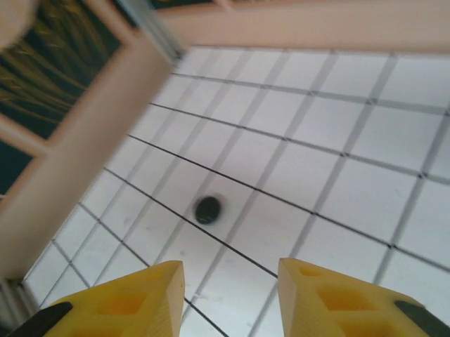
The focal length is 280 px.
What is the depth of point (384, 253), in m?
0.324
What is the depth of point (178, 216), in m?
0.497
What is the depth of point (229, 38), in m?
0.646
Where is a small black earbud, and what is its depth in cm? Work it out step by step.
Position in the image: (208, 209)
Opposite edges: (208, 195), (208, 225)
Span in the image = 225 - 195 = 30 px
Physical span: about 4.9 cm
Distance = focal length * physical span / span in the image = 280 * 4.9 / 30 = 45.7 cm
